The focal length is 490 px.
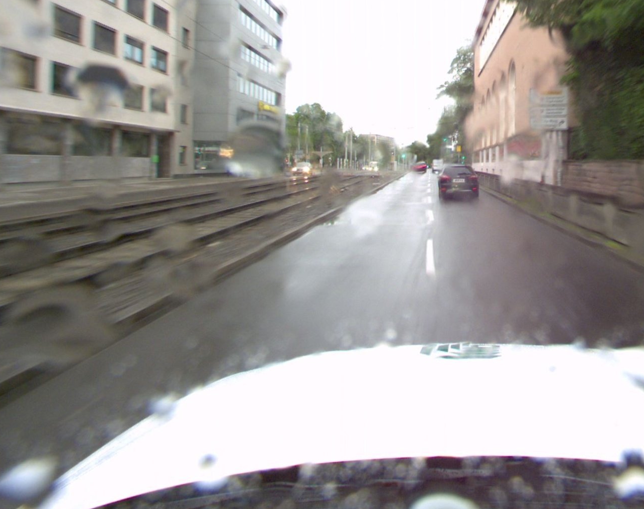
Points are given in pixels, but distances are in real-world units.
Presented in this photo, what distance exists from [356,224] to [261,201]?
902 cm

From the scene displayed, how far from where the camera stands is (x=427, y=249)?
838 cm

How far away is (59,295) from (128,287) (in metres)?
0.65

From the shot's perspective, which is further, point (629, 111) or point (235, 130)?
point (235, 130)

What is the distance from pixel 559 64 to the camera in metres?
17.9

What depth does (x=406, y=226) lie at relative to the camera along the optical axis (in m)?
11.4

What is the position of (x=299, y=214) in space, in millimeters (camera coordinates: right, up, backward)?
(-535, 1178, -14809)

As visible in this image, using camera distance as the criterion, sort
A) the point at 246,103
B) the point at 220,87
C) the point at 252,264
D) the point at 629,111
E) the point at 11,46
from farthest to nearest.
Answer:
the point at 246,103 > the point at 220,87 > the point at 11,46 > the point at 629,111 > the point at 252,264

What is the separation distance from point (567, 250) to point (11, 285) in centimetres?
769

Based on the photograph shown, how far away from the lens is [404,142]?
74222mm

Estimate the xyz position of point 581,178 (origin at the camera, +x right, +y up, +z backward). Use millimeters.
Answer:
(8754, 2372, -14991)

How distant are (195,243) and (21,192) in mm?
21640

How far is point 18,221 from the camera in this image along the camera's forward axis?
46.3ft

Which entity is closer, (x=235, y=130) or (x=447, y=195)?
(x=447, y=195)

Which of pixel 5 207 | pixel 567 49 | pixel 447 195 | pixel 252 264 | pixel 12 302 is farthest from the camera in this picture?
pixel 5 207

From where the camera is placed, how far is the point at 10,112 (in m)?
26.0

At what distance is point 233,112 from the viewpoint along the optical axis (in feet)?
144

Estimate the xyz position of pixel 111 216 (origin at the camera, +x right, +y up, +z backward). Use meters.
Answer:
(-5.56, 1.19, -15.66)

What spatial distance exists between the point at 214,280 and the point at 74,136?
3008 cm

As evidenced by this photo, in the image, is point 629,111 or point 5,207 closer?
point 629,111

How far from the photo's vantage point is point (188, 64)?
41931mm

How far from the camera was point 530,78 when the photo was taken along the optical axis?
2263 cm

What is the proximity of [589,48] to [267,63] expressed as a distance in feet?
142
